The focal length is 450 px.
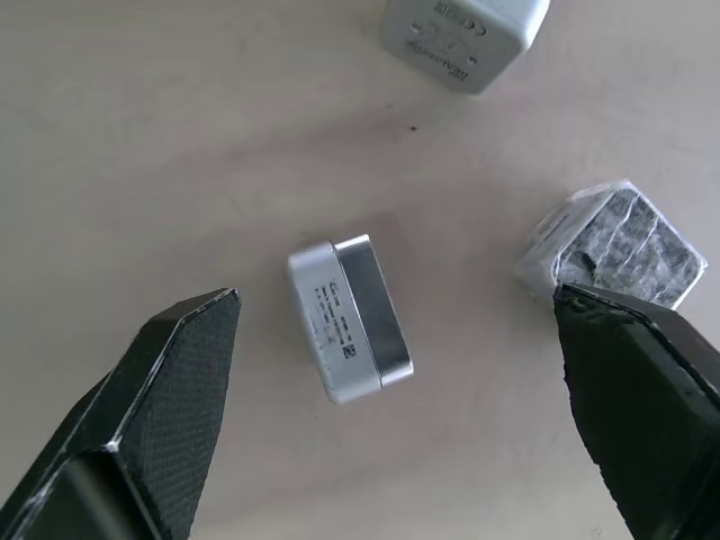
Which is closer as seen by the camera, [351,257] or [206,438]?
[206,438]

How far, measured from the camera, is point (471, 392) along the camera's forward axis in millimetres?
140

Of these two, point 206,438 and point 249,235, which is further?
point 249,235

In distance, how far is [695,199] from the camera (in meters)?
0.16

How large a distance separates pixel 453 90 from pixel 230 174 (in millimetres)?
80

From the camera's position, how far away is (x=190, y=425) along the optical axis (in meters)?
0.07

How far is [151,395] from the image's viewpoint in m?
0.06

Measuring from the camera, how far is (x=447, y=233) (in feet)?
0.48

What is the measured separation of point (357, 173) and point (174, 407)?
0.10m

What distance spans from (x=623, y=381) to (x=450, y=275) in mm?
76

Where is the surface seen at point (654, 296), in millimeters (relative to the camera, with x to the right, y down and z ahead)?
(87, 8, 127)

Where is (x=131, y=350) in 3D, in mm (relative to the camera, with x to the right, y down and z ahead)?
(-35, 13, 68)

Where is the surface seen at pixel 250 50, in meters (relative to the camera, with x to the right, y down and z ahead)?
(-0.034, -0.072, 0.145)

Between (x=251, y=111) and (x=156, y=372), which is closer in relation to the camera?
(x=156, y=372)

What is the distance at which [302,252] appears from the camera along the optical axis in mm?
118

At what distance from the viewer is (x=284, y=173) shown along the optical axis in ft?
0.48

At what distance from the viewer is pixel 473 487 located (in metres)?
0.14

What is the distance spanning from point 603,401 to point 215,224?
11.6 cm

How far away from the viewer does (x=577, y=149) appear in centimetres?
15.7

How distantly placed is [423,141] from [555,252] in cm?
5.6

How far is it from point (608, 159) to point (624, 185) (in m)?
0.03
